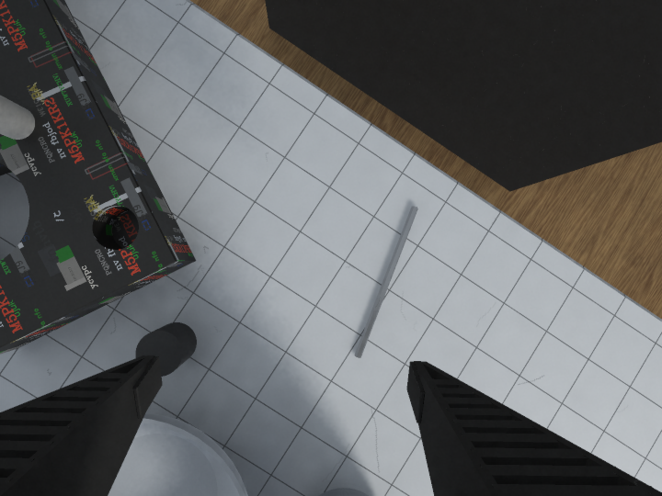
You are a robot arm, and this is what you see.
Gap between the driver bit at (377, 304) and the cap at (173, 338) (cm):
7.6
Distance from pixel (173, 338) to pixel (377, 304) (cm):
9.3
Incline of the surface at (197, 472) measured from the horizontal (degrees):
0
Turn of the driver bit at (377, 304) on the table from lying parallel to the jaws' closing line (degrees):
70
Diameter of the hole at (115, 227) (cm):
1.8
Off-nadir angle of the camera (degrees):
4
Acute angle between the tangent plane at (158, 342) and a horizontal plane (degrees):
0
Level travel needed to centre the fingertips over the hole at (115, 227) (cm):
8.5
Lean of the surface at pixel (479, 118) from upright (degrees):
0
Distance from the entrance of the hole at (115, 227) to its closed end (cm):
1.6
